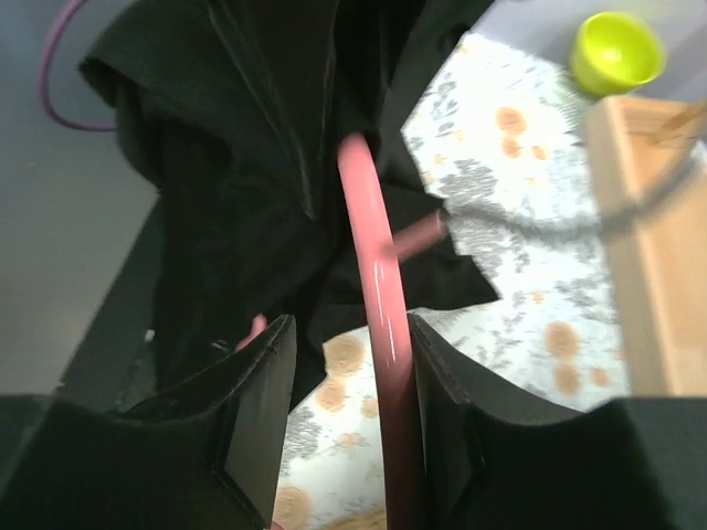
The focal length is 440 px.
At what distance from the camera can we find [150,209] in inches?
17.69

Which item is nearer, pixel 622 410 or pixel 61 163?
pixel 622 410

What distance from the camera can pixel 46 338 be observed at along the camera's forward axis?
0.396 m

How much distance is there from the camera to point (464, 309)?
46.2cm

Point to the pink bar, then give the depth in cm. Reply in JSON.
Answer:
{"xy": [381, 319], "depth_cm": 11.3}

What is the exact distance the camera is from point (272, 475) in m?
0.106

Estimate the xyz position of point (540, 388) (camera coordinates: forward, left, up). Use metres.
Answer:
(0.448, -0.194, -0.123)

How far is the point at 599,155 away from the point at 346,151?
1.679ft

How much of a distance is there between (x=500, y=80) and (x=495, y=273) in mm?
271

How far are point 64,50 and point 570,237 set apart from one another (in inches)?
24.57

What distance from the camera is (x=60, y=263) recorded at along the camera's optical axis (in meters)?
0.418

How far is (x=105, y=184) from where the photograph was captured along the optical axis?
0.449 metres

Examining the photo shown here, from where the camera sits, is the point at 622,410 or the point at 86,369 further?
the point at 86,369

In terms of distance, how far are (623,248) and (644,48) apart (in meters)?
0.281

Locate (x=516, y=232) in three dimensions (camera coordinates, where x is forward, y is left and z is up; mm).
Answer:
(500, -188, 43)

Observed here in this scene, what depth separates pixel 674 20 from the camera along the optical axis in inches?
21.27

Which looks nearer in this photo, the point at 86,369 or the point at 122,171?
the point at 86,369

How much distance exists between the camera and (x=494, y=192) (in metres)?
0.512

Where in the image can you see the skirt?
(244, 166)
